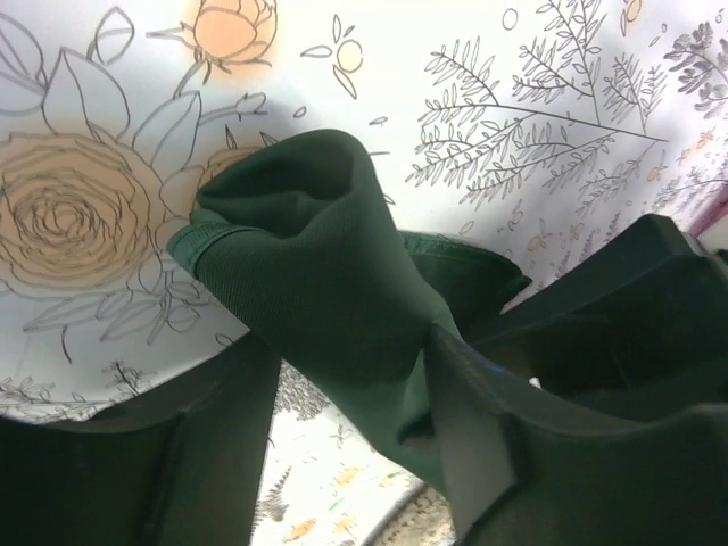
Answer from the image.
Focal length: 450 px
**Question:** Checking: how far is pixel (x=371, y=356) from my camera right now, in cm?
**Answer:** 12.8 centimeters

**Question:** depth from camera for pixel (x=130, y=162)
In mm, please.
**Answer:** 99 millimeters

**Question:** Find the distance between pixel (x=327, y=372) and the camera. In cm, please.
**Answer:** 12.5 centimeters

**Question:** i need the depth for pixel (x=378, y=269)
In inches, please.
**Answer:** 4.5 inches

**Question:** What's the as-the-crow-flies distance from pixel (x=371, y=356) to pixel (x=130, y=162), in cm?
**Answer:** 7.9 centimeters

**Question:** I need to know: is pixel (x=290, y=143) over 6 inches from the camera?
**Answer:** no

